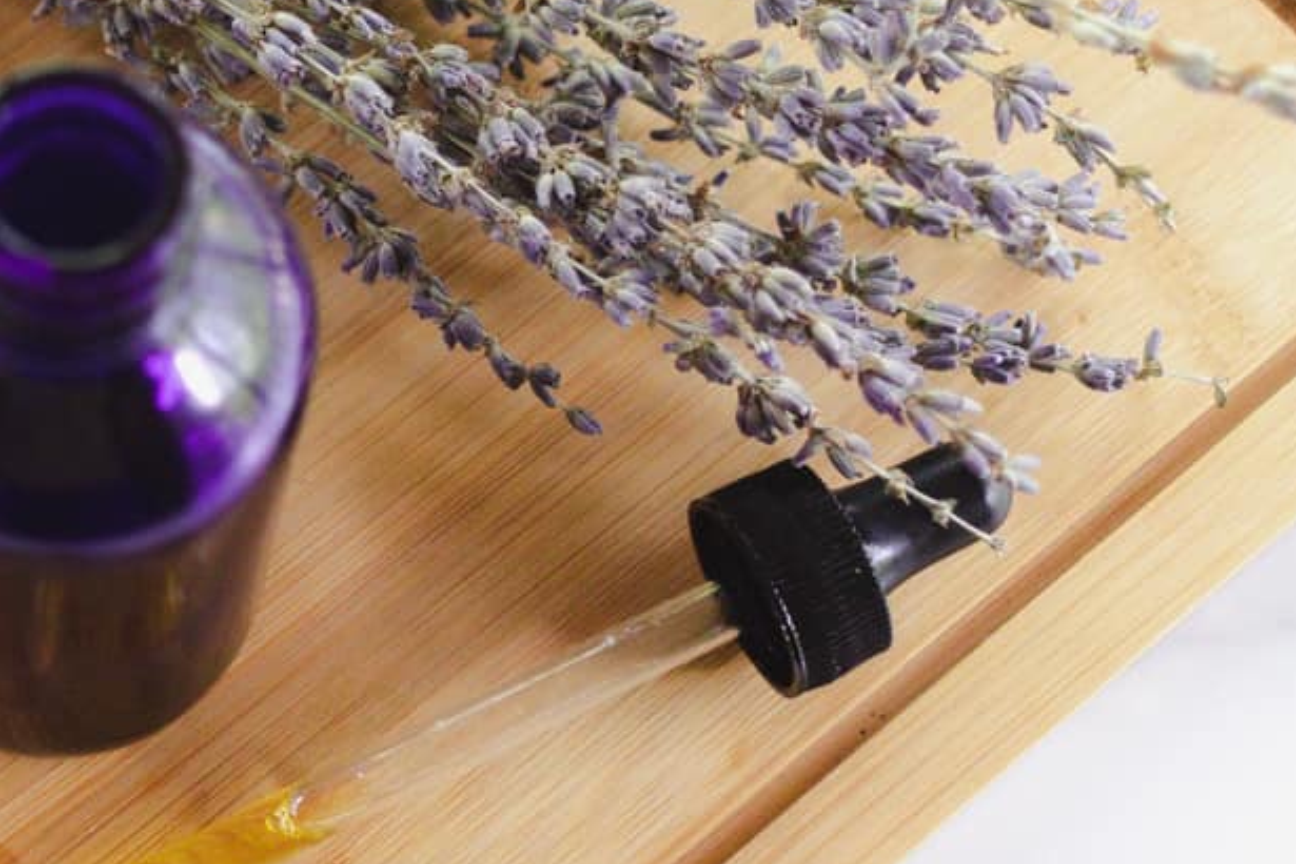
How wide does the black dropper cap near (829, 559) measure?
2.4 centimetres
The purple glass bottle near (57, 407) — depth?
34.4 centimetres
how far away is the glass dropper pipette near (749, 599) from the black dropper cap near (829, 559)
1.3 centimetres
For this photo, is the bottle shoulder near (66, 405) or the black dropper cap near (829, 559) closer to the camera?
the bottle shoulder
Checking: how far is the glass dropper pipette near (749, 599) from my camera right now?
42.9 centimetres
